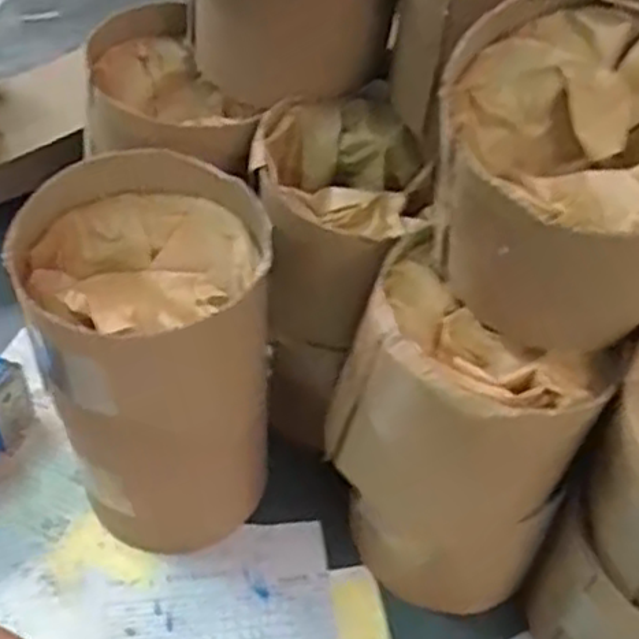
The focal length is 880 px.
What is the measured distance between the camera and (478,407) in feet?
1.195

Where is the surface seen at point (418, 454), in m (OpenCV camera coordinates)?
(0.049, 0.068, 0.446)

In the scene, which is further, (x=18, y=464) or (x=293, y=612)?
(x=18, y=464)

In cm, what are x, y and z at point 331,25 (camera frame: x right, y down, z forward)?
(0.7, -15.8, 46.2)

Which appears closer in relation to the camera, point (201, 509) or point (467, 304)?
point (467, 304)

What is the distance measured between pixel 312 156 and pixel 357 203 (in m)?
0.054

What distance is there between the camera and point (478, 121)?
0.351 meters

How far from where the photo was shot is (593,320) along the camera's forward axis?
1.238ft

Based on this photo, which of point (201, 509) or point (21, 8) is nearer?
point (201, 509)

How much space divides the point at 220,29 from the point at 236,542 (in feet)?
1.002

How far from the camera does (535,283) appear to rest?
1.200ft

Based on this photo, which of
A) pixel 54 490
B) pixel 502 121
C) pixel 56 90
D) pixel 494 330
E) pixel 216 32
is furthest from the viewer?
pixel 56 90

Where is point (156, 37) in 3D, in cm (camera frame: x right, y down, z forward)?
(-10.0, -17.3, 52.7)

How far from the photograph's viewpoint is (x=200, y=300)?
426 mm

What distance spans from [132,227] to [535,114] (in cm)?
21.0

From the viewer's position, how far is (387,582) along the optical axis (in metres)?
0.530

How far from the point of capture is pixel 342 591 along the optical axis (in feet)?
1.733

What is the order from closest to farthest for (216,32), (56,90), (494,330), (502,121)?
1. (502,121)
2. (494,330)
3. (216,32)
4. (56,90)

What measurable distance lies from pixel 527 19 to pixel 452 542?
0.920 feet

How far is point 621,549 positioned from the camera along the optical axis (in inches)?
15.67

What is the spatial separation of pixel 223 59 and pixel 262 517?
0.282m

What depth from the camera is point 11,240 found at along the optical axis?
0.395 metres

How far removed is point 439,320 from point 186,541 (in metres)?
0.216
